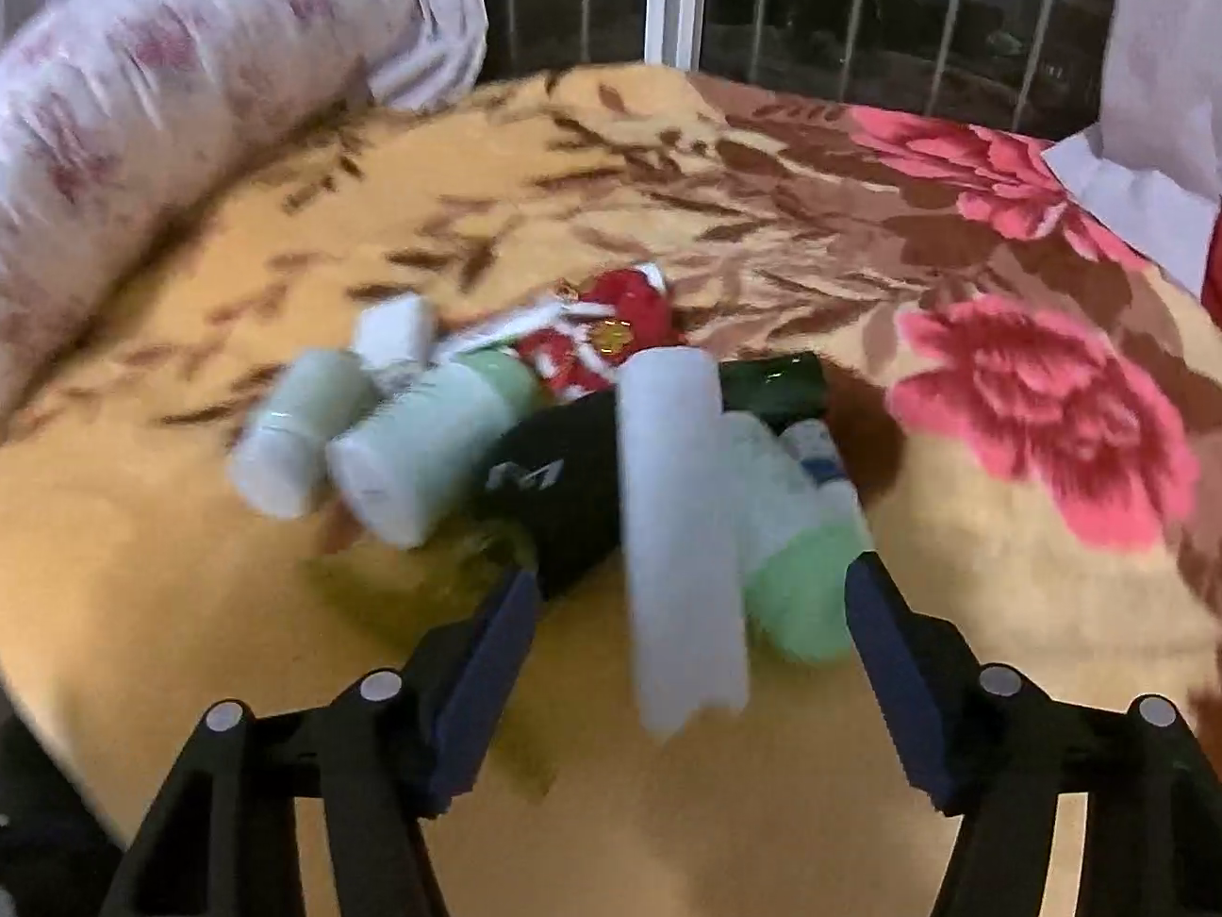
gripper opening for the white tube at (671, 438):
3.1 centimeters
